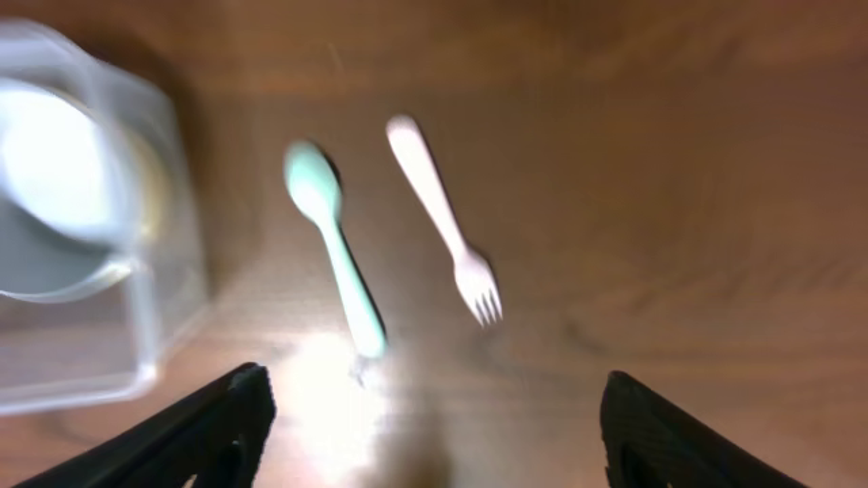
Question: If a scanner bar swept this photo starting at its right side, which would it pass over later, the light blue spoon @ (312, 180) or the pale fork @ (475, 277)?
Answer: the light blue spoon

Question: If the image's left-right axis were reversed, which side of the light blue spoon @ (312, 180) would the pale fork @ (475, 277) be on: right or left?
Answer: left

